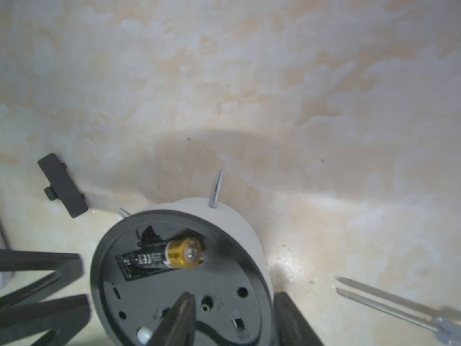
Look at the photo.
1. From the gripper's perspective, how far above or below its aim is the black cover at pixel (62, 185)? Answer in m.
0.006 m up relative to the gripper axis.
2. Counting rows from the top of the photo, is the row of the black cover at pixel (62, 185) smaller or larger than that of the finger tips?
The row number is smaller for the black cover at pixel (62, 185).
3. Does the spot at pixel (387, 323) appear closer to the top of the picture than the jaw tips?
No.
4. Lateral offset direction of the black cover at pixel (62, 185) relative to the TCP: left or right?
left
